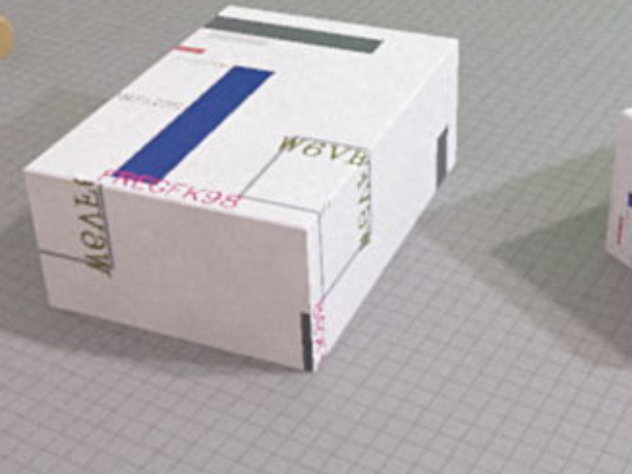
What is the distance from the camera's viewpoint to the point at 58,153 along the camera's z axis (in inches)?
16.87

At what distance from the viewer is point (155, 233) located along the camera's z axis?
0.411 meters

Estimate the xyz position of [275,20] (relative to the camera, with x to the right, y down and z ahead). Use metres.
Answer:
(-0.018, -0.095, 0.520)

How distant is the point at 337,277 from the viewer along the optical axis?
417mm

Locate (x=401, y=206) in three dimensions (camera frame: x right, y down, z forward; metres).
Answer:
(0.033, -0.012, 0.469)

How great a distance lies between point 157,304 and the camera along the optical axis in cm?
43.0

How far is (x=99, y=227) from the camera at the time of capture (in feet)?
1.381

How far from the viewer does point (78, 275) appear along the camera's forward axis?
1.441 ft

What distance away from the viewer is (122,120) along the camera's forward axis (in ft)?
1.468

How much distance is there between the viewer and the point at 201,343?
431mm

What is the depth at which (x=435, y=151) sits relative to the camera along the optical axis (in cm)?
49.9
